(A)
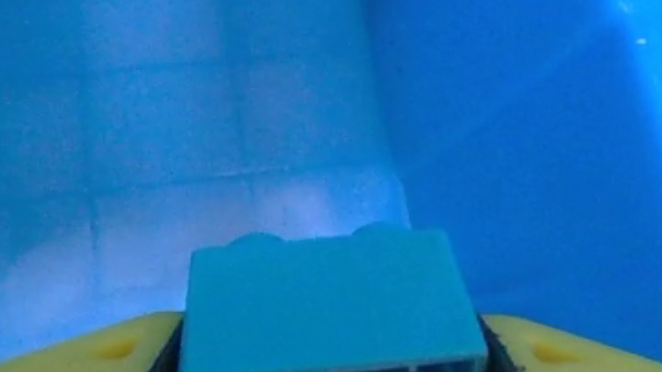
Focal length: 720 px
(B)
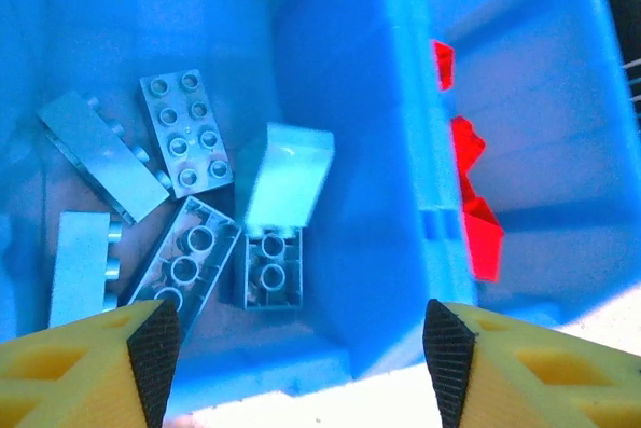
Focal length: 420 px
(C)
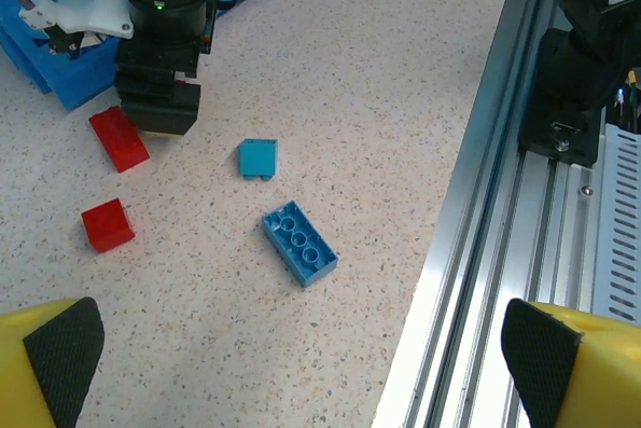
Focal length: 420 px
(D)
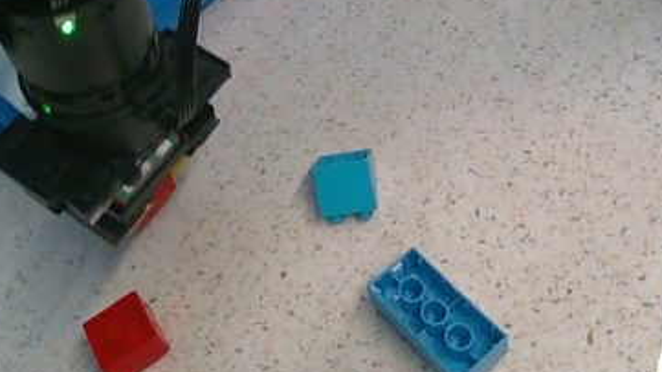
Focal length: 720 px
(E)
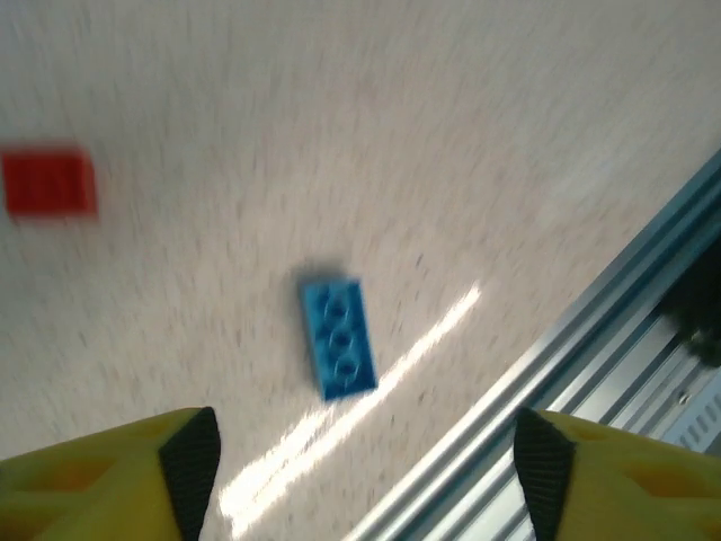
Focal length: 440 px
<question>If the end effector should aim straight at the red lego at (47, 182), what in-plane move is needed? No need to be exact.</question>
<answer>left: 14cm, then up: 2cm</answer>
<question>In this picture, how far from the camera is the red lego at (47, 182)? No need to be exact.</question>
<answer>20cm</answer>
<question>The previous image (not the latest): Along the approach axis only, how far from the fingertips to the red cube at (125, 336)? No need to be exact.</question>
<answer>19cm</answer>
